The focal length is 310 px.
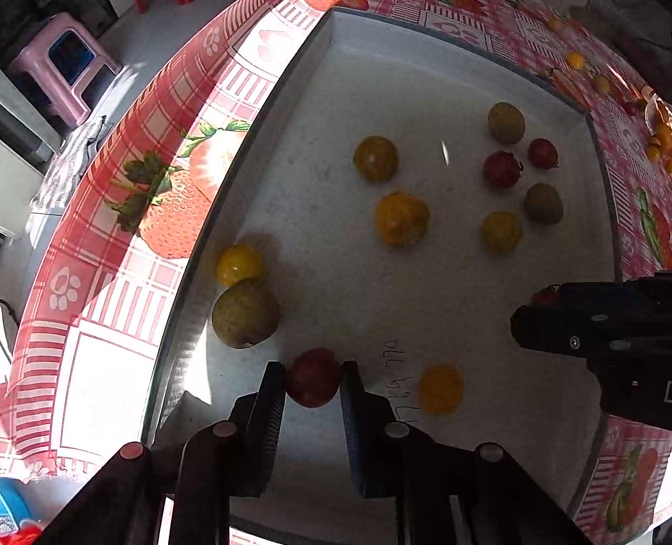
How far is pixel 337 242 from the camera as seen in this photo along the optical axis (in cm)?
14.5

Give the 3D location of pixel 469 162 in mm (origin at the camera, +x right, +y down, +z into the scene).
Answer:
(80, -66, 165)

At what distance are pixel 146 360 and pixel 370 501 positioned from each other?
4.92 inches

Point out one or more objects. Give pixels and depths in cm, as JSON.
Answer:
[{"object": "red fruit", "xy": [313, 378], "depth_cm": 11.2}]

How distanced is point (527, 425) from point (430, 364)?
0.072 meters

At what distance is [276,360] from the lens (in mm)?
128

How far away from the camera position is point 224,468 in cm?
6.0

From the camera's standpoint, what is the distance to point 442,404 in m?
0.114

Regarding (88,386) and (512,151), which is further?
(512,151)

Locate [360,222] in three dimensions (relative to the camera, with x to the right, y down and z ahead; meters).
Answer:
(0.012, -0.024, 0.148)

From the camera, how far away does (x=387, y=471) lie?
0.068 meters

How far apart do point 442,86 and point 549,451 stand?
247 millimetres

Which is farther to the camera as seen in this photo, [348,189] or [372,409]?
[348,189]

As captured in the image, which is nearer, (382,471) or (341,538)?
(382,471)

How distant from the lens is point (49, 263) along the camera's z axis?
7.7cm

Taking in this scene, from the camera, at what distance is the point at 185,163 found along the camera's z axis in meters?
0.139

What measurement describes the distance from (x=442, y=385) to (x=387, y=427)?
1.83 inches

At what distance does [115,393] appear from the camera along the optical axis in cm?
11.0
